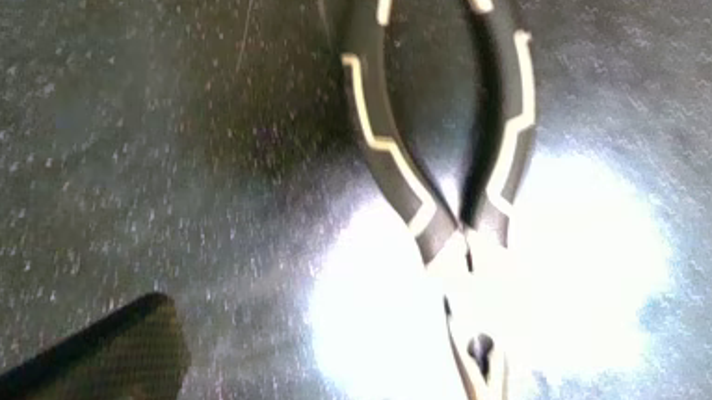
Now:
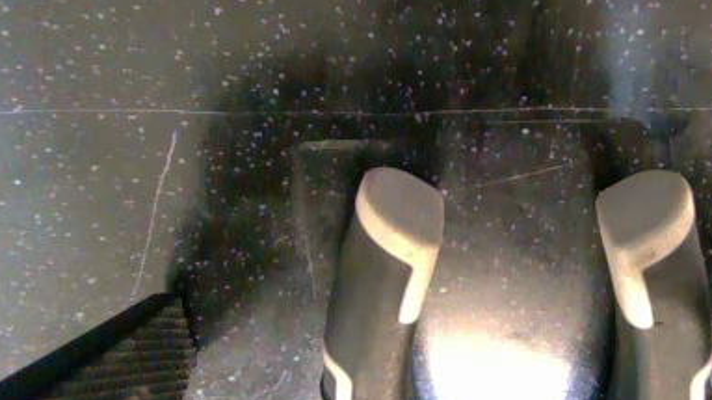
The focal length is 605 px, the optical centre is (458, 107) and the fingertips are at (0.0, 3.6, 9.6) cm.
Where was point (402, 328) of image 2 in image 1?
[379, 33]
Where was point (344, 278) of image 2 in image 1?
[349, 16]
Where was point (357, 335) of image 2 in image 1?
[359, 36]
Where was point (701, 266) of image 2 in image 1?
out of view
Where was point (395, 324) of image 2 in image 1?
[375, 30]
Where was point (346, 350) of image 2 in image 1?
[354, 45]
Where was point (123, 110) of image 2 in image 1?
out of view
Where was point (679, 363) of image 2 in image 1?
[507, 25]
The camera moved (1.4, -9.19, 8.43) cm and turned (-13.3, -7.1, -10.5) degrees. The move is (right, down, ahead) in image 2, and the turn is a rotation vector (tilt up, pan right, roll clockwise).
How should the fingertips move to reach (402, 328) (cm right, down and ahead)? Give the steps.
Same point in image 1: (379, 33)
Lens distortion: small
Without the rotation = (379, 33) rotated by (13.3, 7.1, 10.5) degrees = (481, -122)
Parallax in y = -122 - 328 = -450 px
Pixels from centre = -122 - 107 = -229 px
Depth = (focal length * move down - pixels from centre * move ahead) / parallax = (605 * (-9.19) - (-229) * 8.43) / (-450) = (-5559.95 - (-1930.47)) / (-450) = -3629.48 / (-450) = 8.1 cm
Right of the camera = (x - centre x) * depth / focal length = (402 - 458) * 8.1 / 605 = -0.7 cm
Down from the camera = (y - centre y) * depth / focal length = (328 - 107) * 8.1 / 605 = 3.0 cm
Offset = (right, down, depth) - fingertips = (-0.7, 3.0, 8.1) - (0.0, 3.6, 9.6) = (-0.7, -0.6, -1.5) cm
Would the fingertips close on that exact spot? maybe
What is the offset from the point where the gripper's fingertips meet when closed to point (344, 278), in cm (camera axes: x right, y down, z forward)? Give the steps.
Same point in image 1: (349, 16)
Lens distortion: small
Without the rotation = (349, 16) rotated by (13.3, 7.1, 10.5) degrees = (453, -146)
Parallax in y = -146 - 278 = -424 px
Pixels from centre = -146 - 107 = -253 px
Depth = (focal length * move down - pixels from centre * move ahead) / parallax = (605 * (-9.19) - (-253) * 8.43) / (-424) = (-5559.95 - (-2132.79)) / (-424) = -3427.16 / (-424) = 8.1 cm
Right of the camera = (x - centre x) * depth / focal length = (344 - 458) * 8.1 / 605 = -1.5 cm
Down from the camera = (y - centre y) * depth / focal length = (278 - 107) * 8.1 / 605 = 2.3 cm
Offset = (right, down, depth) - fingertips = (-1.5, 2.3, 8.1) - (0.0, 3.6, 9.6) = (-1.5, -1.3, -1.5) cm
Would the fingertips close on that exact spot? no
